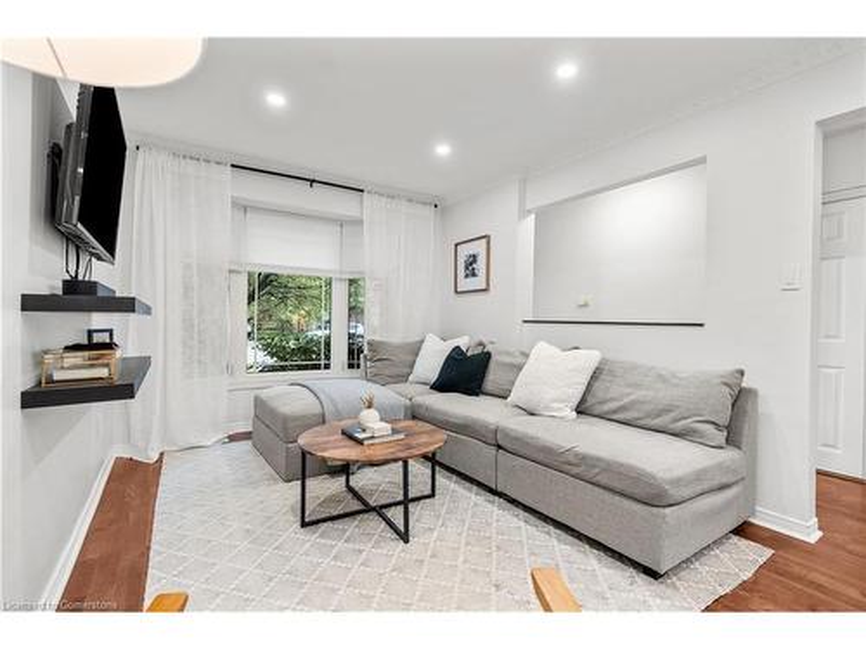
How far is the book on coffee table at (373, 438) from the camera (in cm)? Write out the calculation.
Edges: (341, 430), (404, 437)
Actual span ~ 33.9 cm
Span in the image = sqrt((404 - 341)**2 + (437 - 430)**2) = 63 px
Focal length ~ 400 px
Distance from the camera = focal length * actual span / span in the image = 400 * 33.9 / 63 = 215.2 cm
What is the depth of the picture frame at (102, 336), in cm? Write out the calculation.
Edges: (86, 336), (114, 336)
Actual span ~ 14.0 cm
Span in the image = 114 - 86 = 28 px
Distance from the camera = focal length * actual span / span in the image = 400 * 14.0 / 28 = 200.0 cm
